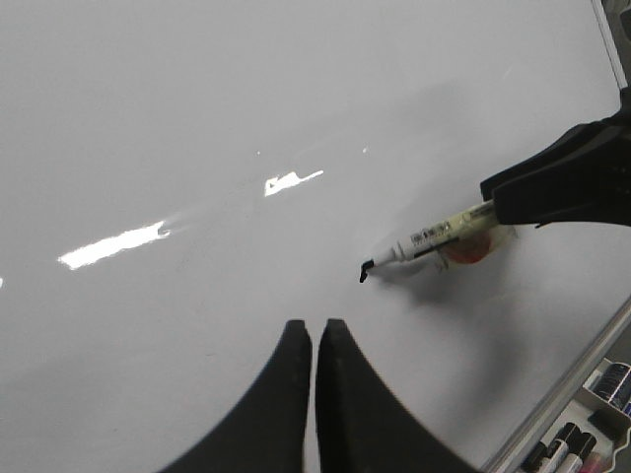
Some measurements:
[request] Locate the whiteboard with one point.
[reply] <198, 118>
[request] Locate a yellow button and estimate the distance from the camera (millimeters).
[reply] I can't spot any yellow button.
